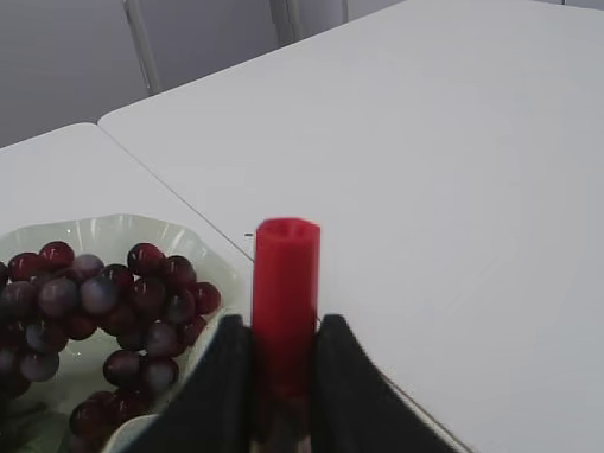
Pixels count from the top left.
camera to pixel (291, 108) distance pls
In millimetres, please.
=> Around 656 mm
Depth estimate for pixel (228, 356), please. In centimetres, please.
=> Around 9.8 cm
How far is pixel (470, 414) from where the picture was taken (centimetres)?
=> Around 30.2 cm
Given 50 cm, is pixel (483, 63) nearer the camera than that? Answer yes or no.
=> No
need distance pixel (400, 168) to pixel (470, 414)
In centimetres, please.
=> Around 25.6 cm
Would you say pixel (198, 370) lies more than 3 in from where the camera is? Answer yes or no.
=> Yes
